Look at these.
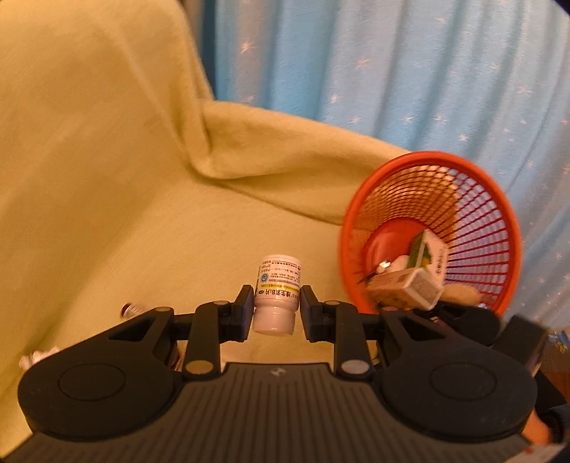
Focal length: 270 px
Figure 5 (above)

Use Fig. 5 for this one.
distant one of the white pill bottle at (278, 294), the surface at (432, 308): the surface at (432, 308)
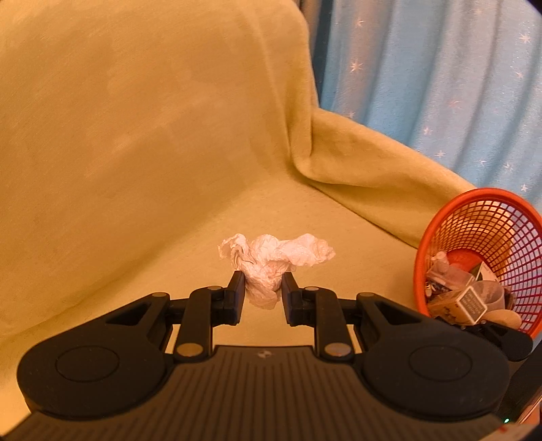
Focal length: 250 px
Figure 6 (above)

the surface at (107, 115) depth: 191 mm
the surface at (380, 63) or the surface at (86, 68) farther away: the surface at (380, 63)
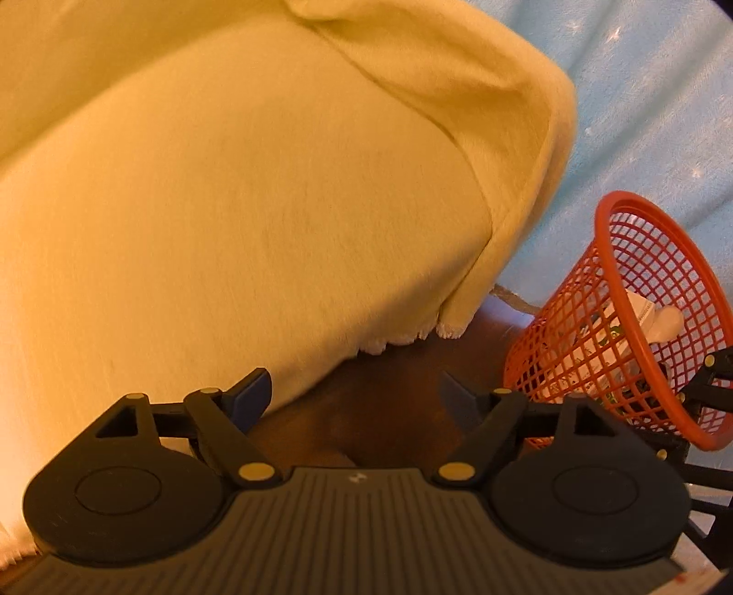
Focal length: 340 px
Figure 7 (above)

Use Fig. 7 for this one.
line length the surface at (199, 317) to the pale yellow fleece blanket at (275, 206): 135 mm
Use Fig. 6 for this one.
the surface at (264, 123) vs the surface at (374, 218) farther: the surface at (374, 218)
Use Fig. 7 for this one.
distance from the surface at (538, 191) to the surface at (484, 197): 70 mm
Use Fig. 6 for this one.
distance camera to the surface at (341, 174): 503 mm
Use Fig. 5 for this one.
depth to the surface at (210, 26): 459 mm
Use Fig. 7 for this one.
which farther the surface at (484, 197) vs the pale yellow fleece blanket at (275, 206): the surface at (484, 197)
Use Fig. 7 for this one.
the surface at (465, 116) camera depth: 387 mm
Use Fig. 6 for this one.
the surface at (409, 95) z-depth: 488 mm
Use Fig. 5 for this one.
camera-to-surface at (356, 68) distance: 449 mm
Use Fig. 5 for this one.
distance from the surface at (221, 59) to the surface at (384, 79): 354 mm
